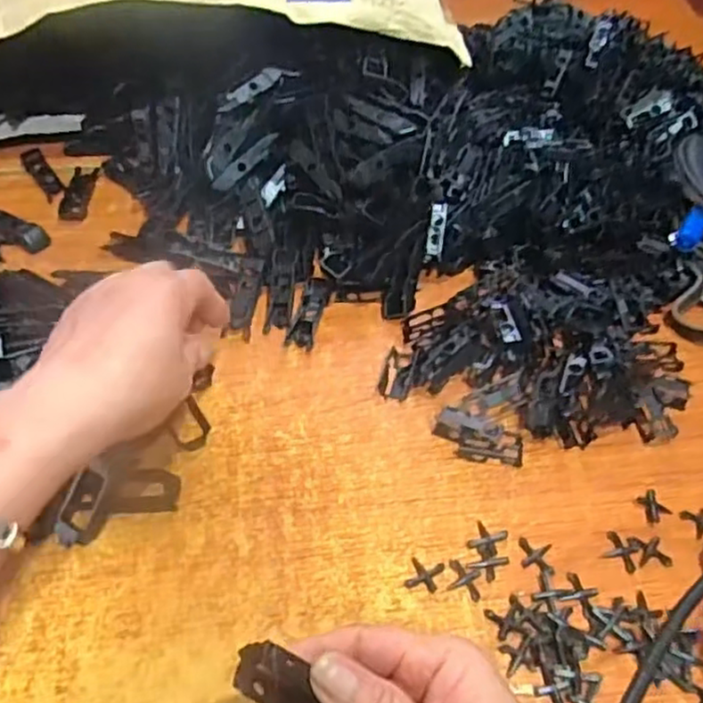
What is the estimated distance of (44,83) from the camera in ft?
1.972

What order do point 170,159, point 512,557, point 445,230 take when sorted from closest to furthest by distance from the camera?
point 512,557 < point 445,230 < point 170,159

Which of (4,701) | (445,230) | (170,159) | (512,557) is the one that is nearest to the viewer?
(4,701)

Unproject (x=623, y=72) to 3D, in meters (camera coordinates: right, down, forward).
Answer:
(0.246, -0.252, 0.635)

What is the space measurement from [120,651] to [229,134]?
383 millimetres

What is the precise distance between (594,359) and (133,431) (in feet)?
0.955

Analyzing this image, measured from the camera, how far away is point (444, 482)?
15.93 inches

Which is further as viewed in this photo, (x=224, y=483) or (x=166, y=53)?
(x=166, y=53)

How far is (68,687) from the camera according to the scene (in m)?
0.317

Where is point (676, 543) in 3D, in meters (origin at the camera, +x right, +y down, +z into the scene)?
(0.181, 0.107, 0.381)

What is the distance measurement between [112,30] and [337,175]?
9.60 inches

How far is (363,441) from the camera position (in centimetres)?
42.2

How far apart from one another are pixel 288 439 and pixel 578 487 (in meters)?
0.177

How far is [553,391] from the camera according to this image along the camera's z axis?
1.403 ft

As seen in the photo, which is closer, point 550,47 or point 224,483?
point 224,483

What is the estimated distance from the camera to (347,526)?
0.382 m

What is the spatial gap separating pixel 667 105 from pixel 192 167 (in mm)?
414

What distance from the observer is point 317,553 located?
369 mm

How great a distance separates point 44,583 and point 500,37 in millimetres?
594

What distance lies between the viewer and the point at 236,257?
518 mm

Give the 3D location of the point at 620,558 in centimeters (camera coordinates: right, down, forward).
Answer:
(14.6, 11.3, 37.2)

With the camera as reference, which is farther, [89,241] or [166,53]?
[166,53]

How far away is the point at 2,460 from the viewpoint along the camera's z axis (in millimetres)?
268
